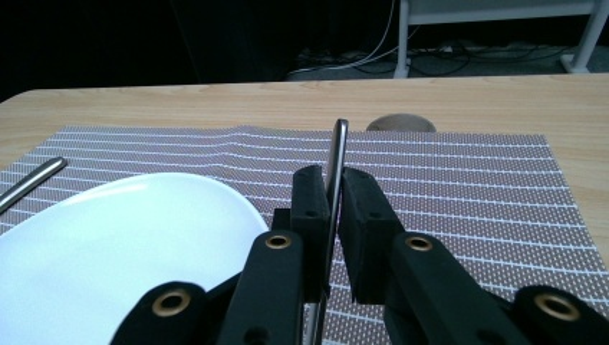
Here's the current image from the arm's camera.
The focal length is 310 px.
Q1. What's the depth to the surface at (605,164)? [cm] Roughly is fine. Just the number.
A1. 18

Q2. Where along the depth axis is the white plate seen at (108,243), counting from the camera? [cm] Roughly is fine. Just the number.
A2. 19

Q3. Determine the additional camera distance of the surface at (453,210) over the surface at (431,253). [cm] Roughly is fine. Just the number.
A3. 10

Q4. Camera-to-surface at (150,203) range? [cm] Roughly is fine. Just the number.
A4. 20

